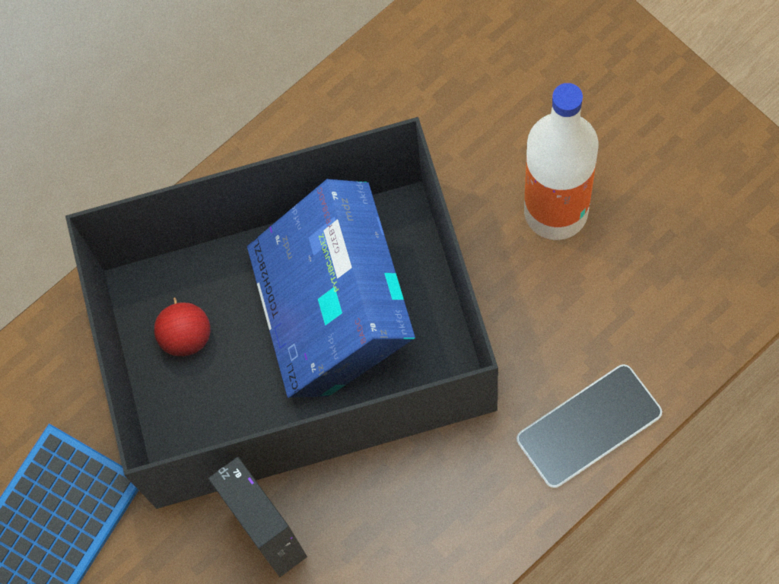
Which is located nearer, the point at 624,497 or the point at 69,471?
the point at 69,471

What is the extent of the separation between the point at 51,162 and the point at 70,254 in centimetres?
28.0

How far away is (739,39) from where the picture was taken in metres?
2.773

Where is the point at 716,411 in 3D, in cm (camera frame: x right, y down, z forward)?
(51.8, 19.0, 255.8)

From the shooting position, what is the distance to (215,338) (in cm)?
187.5

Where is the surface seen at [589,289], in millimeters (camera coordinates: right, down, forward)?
(232, -3, 1871)

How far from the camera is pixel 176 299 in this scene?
189.4 centimetres

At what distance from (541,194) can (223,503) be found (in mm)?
496

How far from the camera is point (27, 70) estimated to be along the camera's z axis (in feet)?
6.842

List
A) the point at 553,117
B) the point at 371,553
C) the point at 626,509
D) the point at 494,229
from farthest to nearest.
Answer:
1. the point at 626,509
2. the point at 494,229
3. the point at 371,553
4. the point at 553,117

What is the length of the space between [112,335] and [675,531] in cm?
105.9

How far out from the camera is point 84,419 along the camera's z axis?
6.086 feet

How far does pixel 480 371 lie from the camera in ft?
5.477

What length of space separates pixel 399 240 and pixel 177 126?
2.332 feet

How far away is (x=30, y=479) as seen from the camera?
71.68 inches

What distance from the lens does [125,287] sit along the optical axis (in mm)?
1903

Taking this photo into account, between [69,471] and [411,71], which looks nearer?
[69,471]

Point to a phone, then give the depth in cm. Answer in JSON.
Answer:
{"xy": [589, 426], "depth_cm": 180.9}
